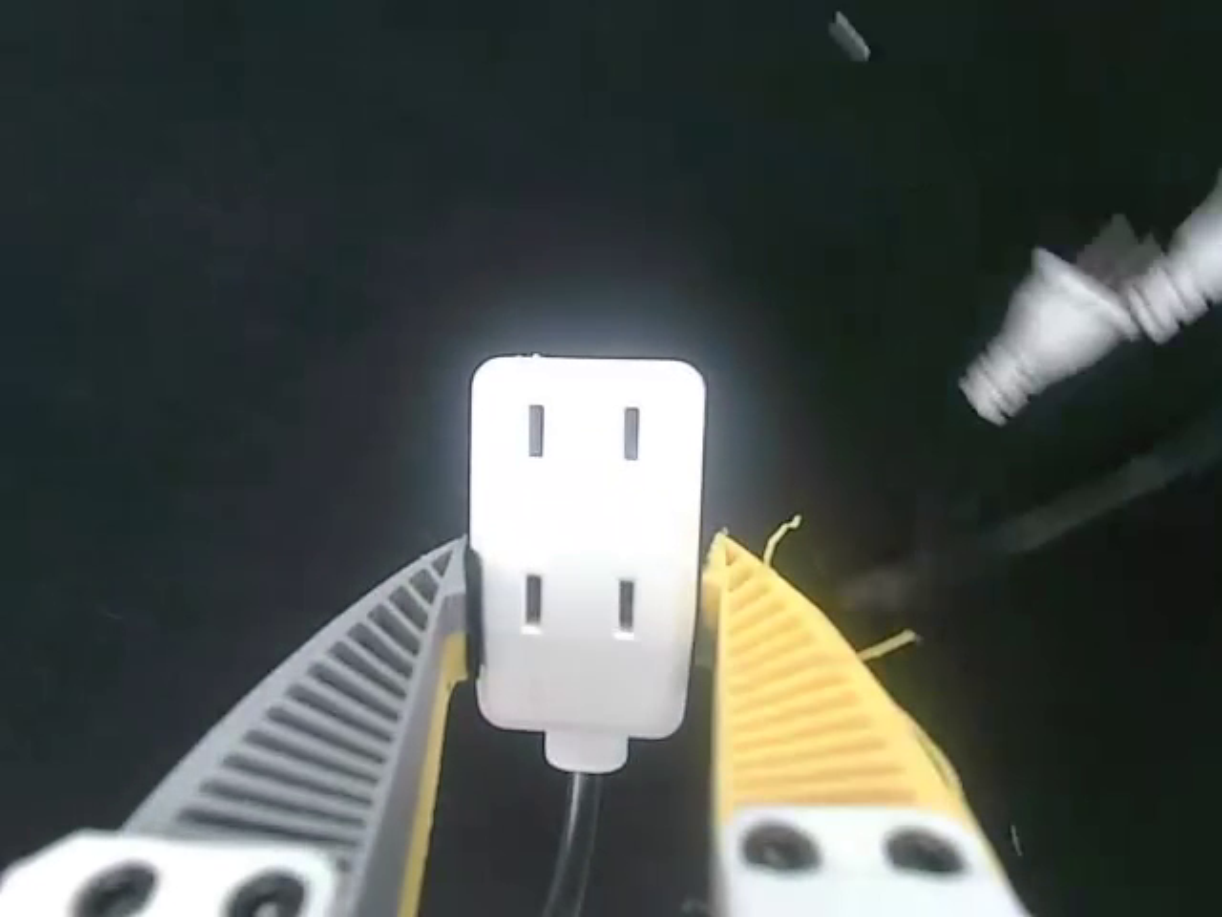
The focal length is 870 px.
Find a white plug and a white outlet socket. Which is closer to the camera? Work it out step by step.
White plug: pixel (1070, 325), depth ≈ 20.6 cm
White outlet socket: pixel (587, 480), depth ≈ 12.3 cm
Depths: 12.3 < 20.6
Answer: white outlet socket
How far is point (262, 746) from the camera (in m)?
0.089
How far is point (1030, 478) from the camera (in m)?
0.217
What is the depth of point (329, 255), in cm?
21.0
